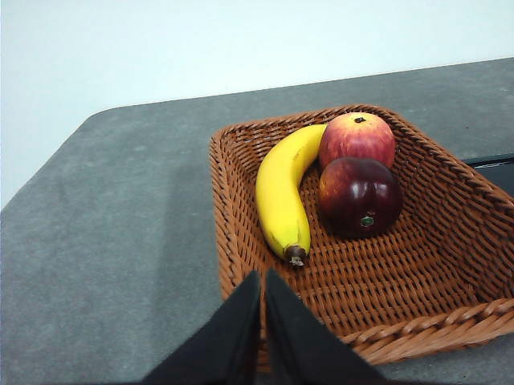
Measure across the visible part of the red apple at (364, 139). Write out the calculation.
Real size ≈ 6.4 cm
Opposite edges: (321, 140), (394, 139)
Size in pixels = √((394 - 321)² + (140 - 139)²) = 73 px
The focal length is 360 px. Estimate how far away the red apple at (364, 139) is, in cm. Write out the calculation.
Distance from the camera = focal length · real size / size in pixels = 360 · 6.4 / 73 = 31.6 cm
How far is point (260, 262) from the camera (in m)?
0.257
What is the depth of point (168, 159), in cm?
47.9
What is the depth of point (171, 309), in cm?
26.6
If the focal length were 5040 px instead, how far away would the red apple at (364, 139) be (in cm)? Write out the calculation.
Distance from the camera = focal length · real size / size in pixels = 5040 · 6.4 / 73 = 441.9 cm
